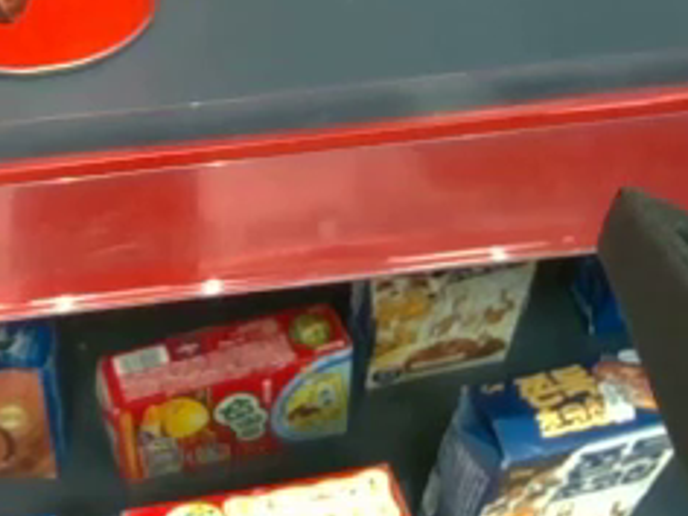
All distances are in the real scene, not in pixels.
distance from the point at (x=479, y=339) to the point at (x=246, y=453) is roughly 16.0 cm
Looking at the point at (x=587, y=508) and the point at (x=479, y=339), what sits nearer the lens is the point at (x=587, y=508).
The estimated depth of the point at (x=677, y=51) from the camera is 25.1 cm.
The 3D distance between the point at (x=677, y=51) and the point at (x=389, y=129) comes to 7.7 cm.
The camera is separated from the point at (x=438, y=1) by 25.4 cm.
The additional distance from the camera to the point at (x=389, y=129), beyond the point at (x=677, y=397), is 10.8 cm.
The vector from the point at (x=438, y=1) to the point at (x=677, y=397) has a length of 16.1 cm.
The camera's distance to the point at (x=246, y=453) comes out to 56.4 cm.
